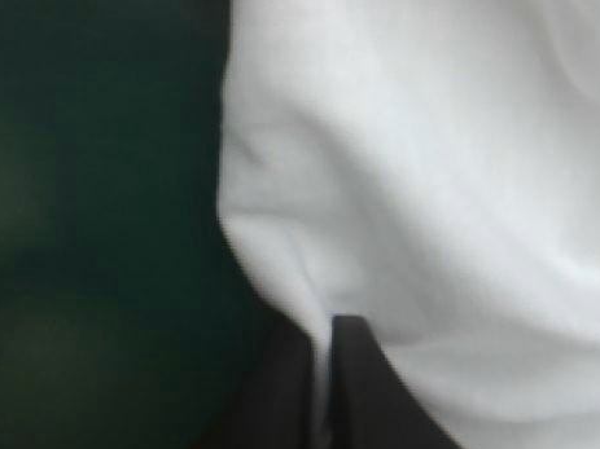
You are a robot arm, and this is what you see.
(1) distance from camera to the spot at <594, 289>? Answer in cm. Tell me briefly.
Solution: 11.1 cm from the camera.
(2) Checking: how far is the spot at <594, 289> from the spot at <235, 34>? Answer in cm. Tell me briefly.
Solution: Roughly 7.4 cm.
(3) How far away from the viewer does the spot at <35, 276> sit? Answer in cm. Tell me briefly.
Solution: Looks like 10.8 cm.
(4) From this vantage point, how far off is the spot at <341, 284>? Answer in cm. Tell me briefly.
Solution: 11.3 cm from the camera.
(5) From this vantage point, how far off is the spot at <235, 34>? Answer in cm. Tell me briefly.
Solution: The depth is 9.7 cm.
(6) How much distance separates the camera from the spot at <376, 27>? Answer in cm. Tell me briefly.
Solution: Close to 9.8 cm.
